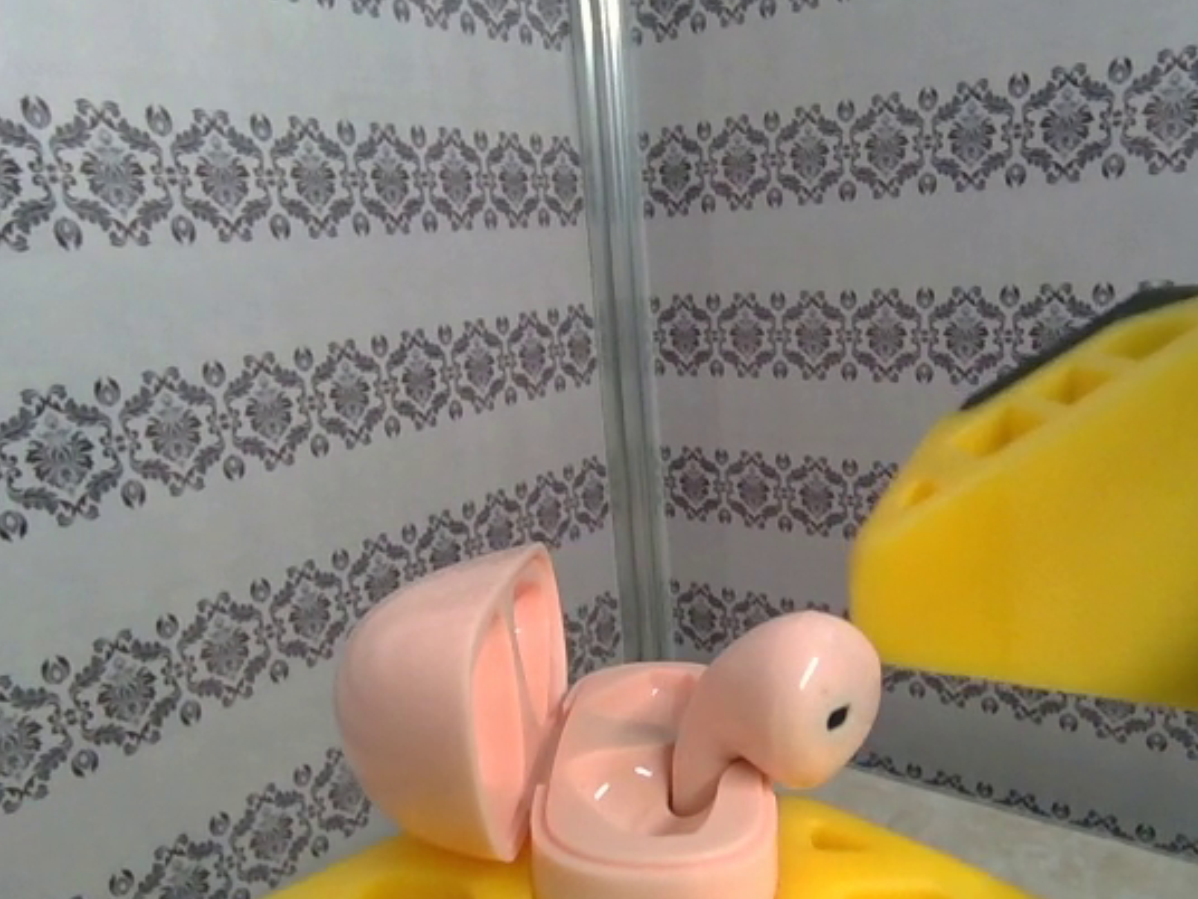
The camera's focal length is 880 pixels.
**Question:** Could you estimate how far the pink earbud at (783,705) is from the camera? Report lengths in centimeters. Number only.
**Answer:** 8

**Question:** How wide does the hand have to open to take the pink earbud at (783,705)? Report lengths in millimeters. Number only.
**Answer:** 19

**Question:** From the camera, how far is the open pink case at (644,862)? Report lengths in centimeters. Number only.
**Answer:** 6

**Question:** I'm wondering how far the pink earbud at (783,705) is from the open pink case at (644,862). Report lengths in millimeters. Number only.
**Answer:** 20

